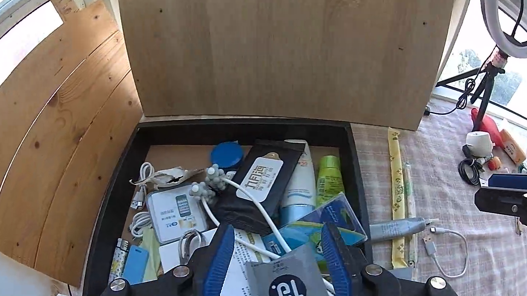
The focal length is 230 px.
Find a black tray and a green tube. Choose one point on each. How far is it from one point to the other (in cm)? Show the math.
Black tray: pixel (242, 133), depth ≈ 33.2 cm
Green tube: pixel (328, 180), depth ≈ 29.4 cm
Gap in the image plane ≈ 13.9 cm
Depth gap = 33.2 - 29.4 = 3.8 cm
Distance = sqrt(gap in the image plane^2 + depth gap^2) = sqrt(13.9^2 + 3.8^2) = 14.4 cm
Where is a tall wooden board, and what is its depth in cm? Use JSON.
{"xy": [283, 23], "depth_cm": 27.4}
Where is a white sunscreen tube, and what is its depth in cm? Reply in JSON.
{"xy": [301, 184], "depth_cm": 28.2}
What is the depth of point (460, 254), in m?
0.245
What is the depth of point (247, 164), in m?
0.301
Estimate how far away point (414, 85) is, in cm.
31.5
